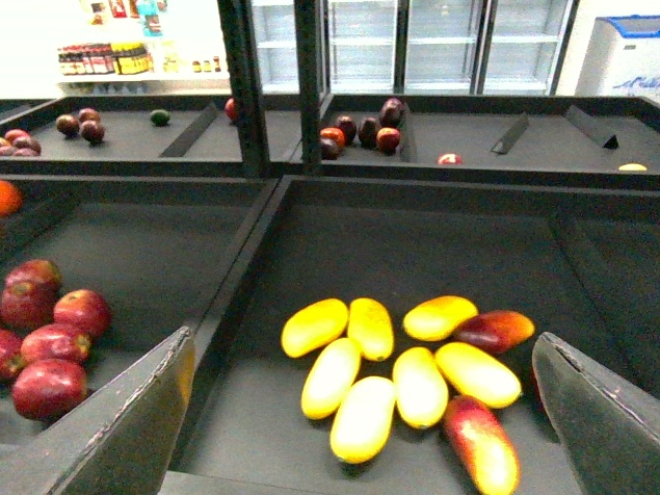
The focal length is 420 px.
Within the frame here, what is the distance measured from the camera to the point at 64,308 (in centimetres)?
63.2

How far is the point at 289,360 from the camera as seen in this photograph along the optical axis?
0.62 metres

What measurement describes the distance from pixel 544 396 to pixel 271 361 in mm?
563

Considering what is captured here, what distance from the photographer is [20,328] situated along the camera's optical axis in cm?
67.9

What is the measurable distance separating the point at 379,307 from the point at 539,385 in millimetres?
581

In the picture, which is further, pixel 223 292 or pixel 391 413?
pixel 223 292

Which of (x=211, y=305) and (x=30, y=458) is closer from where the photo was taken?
(x=30, y=458)

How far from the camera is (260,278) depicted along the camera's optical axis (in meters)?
0.79

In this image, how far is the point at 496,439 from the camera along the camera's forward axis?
0.45 metres

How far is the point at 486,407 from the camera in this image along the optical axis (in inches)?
20.10

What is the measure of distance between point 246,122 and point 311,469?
0.65 metres

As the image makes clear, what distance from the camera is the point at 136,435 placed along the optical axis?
7.4 centimetres

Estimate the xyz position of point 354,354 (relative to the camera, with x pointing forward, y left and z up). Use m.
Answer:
(0.583, -0.035, -0.151)

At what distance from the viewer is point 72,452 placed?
62mm

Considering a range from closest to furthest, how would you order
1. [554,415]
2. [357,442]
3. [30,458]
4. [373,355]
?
[30,458], [554,415], [357,442], [373,355]

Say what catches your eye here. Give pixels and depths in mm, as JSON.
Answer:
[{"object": "mangoes", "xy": [362, 419], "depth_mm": 481}]

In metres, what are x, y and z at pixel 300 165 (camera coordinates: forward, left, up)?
(0.931, 0.065, 0.183)

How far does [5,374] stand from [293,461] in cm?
42.2
